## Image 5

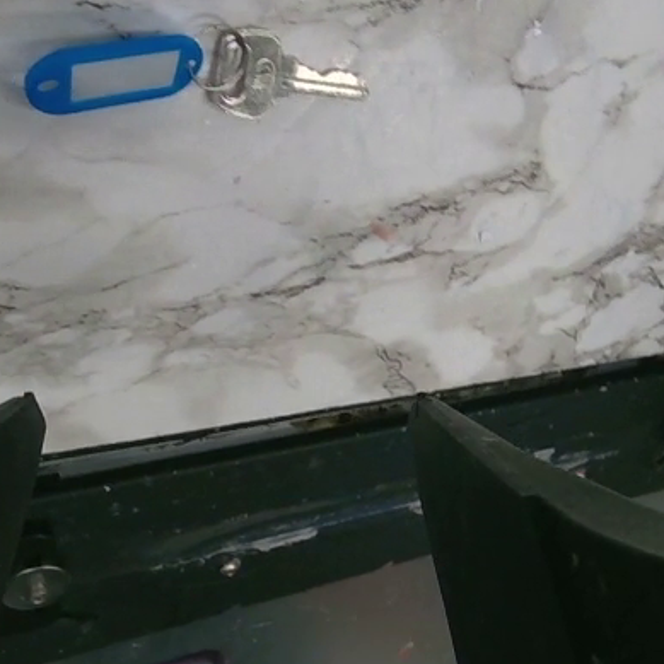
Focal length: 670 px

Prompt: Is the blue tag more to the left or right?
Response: left

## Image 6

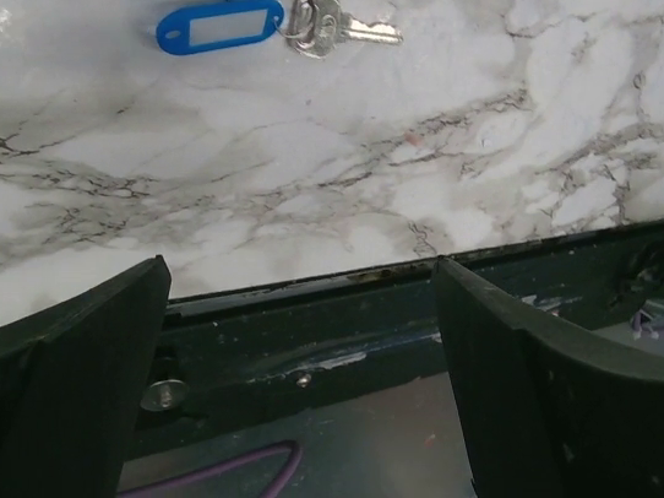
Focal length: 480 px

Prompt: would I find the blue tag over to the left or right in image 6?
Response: left

